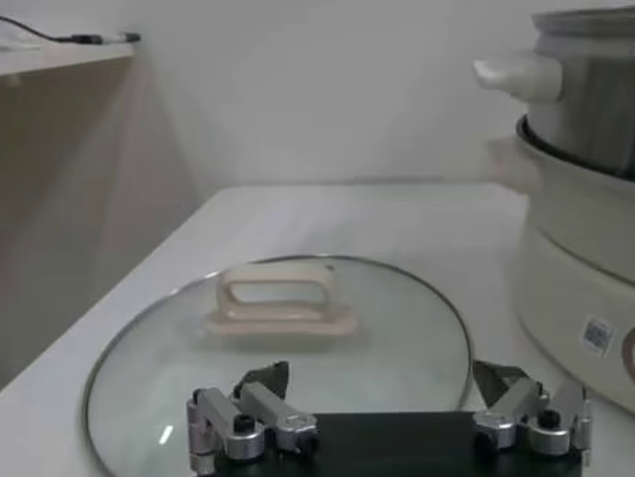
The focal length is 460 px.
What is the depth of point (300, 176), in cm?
69.5
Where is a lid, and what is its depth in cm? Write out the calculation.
Pixel: (340, 315)
Edge pixels: (83, 406), (455, 310)
Apparent size = √((455 - 83)² + (406 - 310)²) = 384 px
True size ≈ 28.6 cm
Distance = focal length · true size / apparent size = 460 · 28.6 / 384 = 34.3 cm
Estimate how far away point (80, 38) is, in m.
0.566
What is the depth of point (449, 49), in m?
0.591
